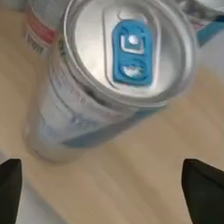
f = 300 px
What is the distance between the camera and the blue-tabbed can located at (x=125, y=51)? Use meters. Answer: around 0.107 m
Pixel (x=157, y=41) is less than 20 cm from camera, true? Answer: yes
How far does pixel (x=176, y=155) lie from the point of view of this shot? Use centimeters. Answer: around 26.2 cm
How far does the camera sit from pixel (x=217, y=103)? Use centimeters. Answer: around 29.7 cm
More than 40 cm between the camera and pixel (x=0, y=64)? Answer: no
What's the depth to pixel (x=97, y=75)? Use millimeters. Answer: around 102 mm
